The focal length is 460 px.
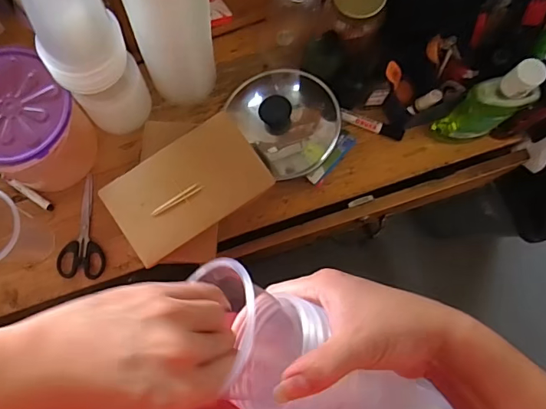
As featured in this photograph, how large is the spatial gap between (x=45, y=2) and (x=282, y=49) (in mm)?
379

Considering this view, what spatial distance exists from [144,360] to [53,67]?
384 mm

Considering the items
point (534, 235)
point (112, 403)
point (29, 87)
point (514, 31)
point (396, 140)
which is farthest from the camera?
point (534, 235)

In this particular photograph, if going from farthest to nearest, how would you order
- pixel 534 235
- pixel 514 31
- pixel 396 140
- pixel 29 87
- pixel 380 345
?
pixel 534 235 → pixel 396 140 → pixel 514 31 → pixel 29 87 → pixel 380 345

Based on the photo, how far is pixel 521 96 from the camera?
0.542 metres

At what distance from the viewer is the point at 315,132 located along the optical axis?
69.5cm

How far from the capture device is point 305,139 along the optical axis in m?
0.710

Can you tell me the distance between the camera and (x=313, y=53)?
2.083 ft

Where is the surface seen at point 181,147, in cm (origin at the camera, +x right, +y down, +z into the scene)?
(-11.2, -6.8, 53.9)

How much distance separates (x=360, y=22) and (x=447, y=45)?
0.118m

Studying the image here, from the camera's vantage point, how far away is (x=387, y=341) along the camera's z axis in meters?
0.289

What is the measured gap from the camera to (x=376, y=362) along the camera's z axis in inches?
11.27

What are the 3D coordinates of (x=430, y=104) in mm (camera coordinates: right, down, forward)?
(195, -126, 618)

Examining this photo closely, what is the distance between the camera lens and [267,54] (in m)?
0.706

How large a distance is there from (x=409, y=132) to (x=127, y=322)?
54.3 cm

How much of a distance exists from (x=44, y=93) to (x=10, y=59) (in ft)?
0.234

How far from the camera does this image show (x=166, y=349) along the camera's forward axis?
22.8 cm

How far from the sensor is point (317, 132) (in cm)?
69.2

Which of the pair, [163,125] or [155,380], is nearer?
[155,380]

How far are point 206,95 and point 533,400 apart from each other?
539 millimetres

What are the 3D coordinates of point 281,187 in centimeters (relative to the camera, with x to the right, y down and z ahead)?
(0.7, -2.3, 63.5)

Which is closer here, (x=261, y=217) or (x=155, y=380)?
(x=155, y=380)

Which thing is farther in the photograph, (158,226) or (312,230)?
(312,230)
